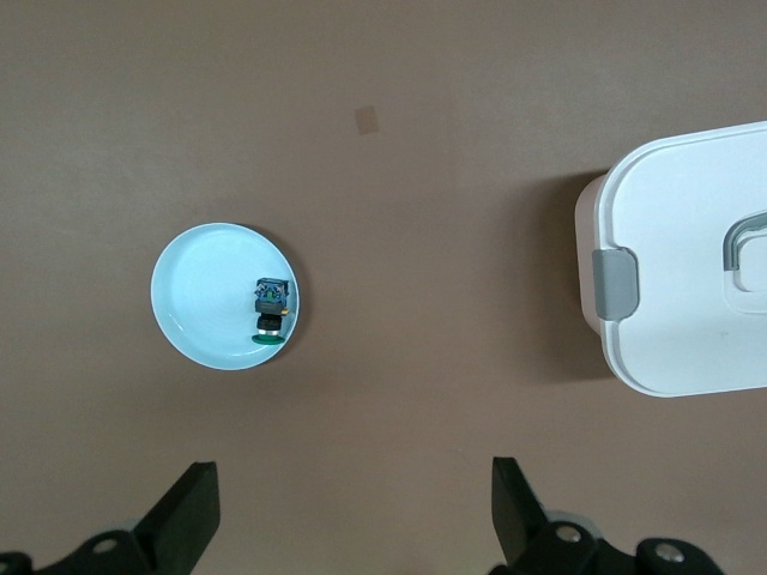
Is the plate's width under 10 centimeters? (yes/no) no
What is the Euclidean distance between the switch at x=272, y=312 and the plate at x=199, y=300? A rough figure will do. about 11 centimeters
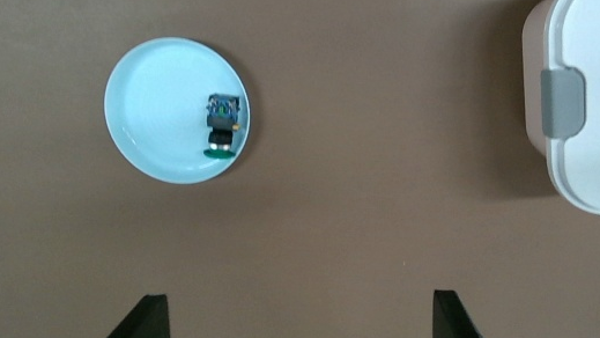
What is the Euclidean distance between the plate at x=155, y=108 and the switch at x=221, y=127? A rough figure will do. about 10 centimeters
